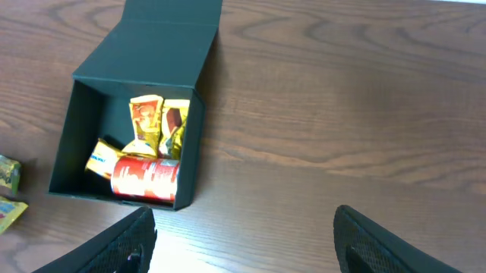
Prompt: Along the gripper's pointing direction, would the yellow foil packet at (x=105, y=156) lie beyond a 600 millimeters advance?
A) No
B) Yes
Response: A)

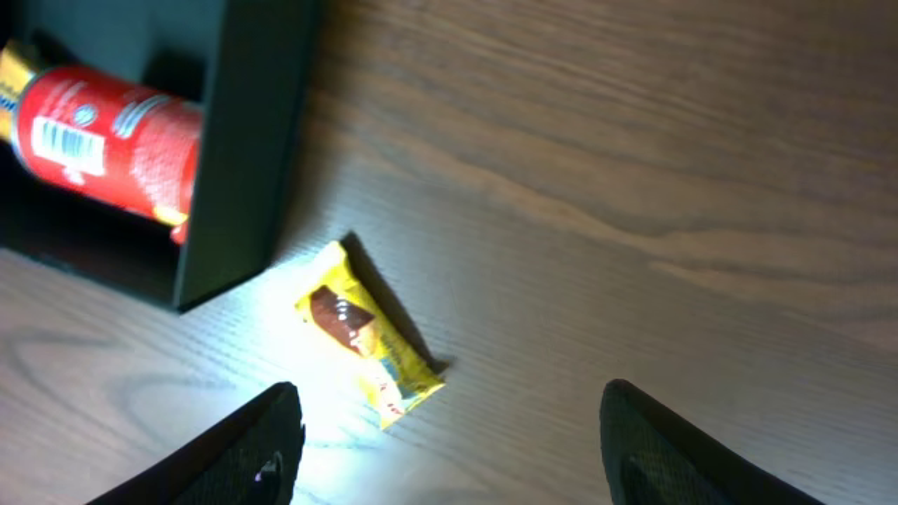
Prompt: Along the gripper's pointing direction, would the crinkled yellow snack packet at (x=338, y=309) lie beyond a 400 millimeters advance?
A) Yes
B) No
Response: B)

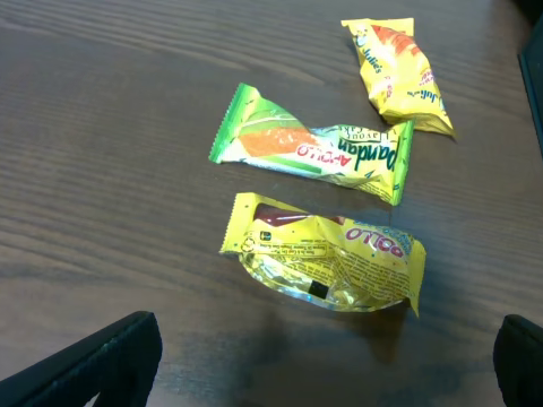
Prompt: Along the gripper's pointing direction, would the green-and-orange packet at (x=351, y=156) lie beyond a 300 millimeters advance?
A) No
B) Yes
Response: A)

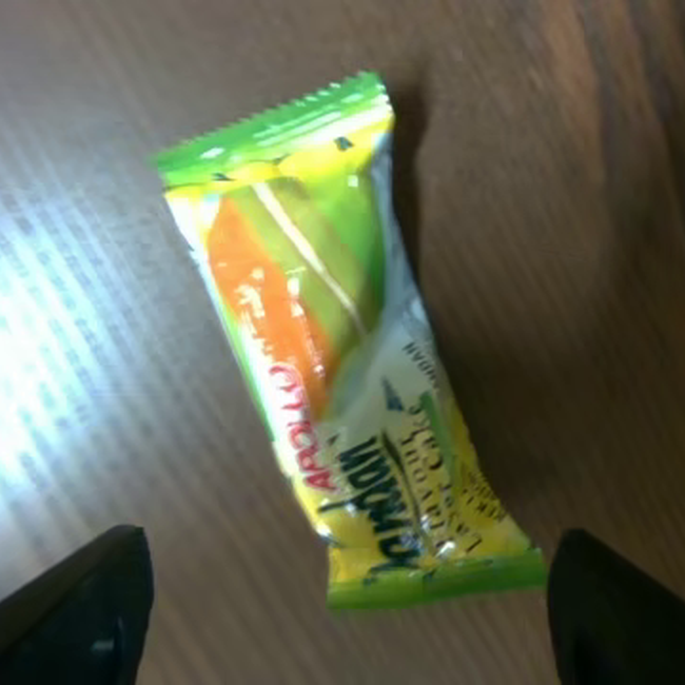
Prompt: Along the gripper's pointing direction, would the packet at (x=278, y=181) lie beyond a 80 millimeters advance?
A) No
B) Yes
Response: A)

